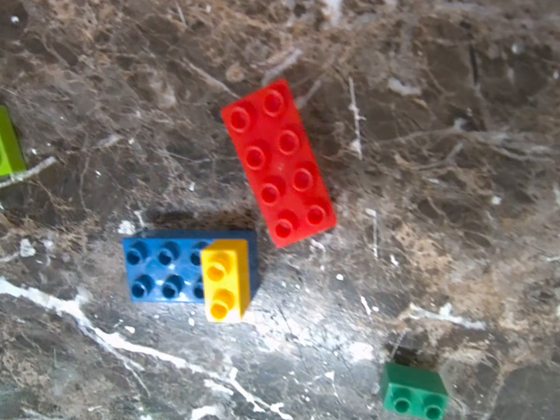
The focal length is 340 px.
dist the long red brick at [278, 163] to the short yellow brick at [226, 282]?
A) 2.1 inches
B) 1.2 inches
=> A) 2.1 inches
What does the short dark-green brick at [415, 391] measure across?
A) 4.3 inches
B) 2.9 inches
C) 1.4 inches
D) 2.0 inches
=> C) 1.4 inches
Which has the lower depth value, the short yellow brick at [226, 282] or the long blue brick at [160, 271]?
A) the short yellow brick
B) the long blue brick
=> A) the short yellow brick
